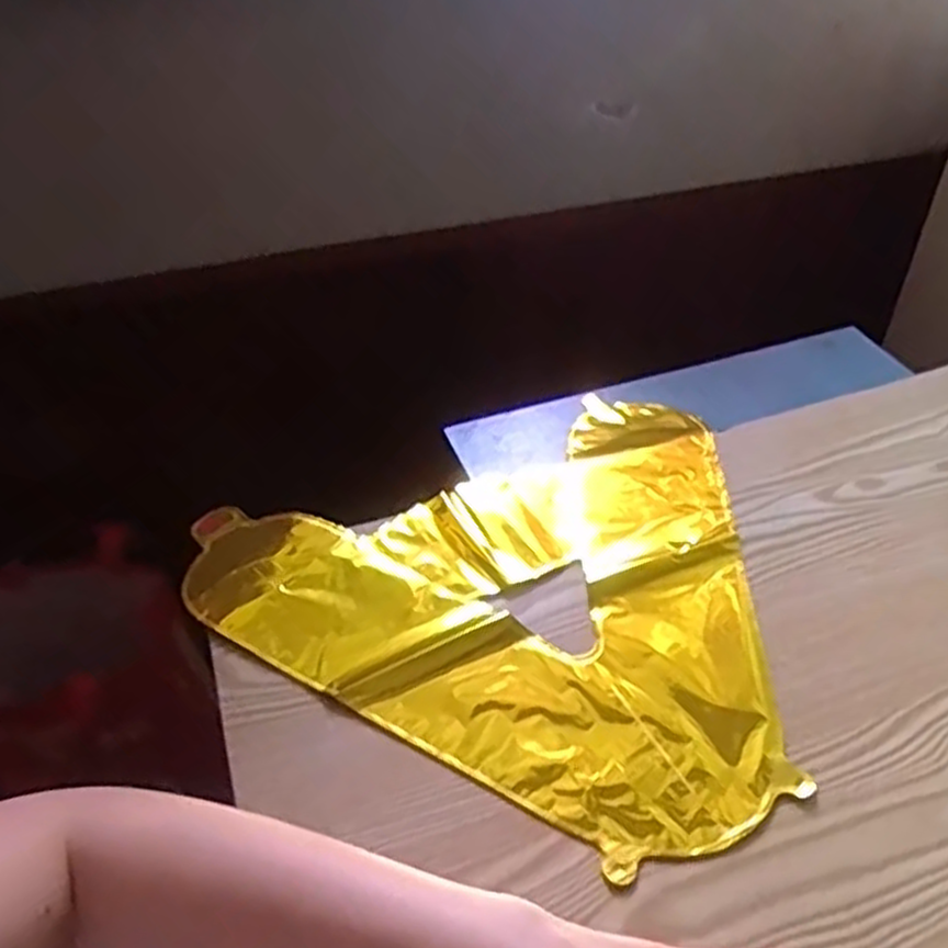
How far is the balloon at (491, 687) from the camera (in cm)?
52.4
